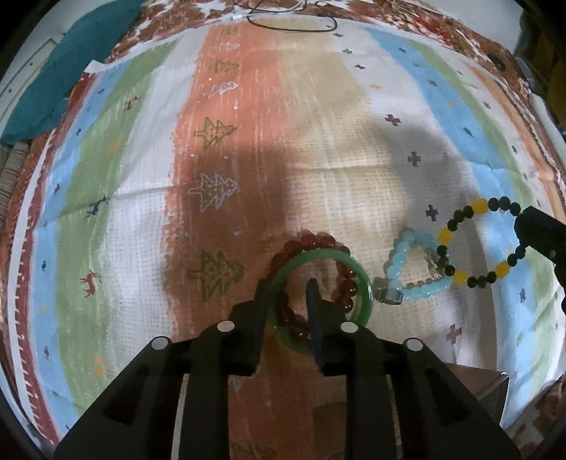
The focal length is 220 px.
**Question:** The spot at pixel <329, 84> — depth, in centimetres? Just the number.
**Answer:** 21.1

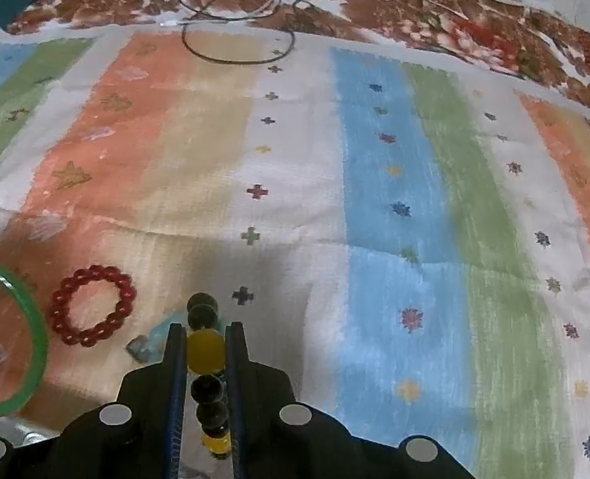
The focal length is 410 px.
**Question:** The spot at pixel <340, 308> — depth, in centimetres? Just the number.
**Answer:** 31.1

